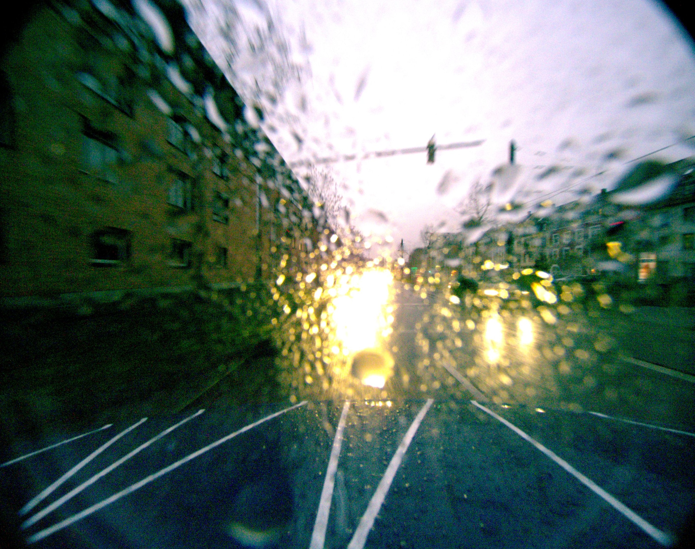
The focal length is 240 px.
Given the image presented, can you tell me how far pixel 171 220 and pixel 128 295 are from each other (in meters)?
4.37

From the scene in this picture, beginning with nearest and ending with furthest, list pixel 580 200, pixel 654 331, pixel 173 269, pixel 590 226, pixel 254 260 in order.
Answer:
pixel 654 331 < pixel 173 269 < pixel 254 260 < pixel 590 226 < pixel 580 200

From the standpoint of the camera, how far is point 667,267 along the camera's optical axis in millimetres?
32386

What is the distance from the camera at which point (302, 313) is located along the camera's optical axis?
9972 mm

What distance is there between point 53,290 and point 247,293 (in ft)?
28.9

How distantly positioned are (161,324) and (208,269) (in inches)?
386

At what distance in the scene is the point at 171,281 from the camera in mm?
12756

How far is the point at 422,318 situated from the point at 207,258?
14.0 m

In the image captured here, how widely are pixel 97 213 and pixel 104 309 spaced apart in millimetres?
3681

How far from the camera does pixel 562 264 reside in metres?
49.6

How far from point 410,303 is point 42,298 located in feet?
44.0

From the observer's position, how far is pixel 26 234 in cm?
727

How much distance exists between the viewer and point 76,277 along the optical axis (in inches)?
336

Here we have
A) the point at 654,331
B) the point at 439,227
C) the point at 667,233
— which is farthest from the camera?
the point at 667,233

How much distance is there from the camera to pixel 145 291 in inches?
444

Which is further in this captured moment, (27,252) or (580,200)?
(580,200)

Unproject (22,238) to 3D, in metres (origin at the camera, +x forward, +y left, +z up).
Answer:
(7.20, 9.62, 1.14)

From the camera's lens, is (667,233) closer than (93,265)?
No

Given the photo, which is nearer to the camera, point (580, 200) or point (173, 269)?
point (173, 269)

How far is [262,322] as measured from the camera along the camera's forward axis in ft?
25.8

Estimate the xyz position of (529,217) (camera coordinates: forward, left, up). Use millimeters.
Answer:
(66106, -48866, 16206)

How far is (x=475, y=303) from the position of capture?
34.5ft

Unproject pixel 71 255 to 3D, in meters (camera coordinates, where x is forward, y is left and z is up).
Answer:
(8.40, 9.54, 0.76)
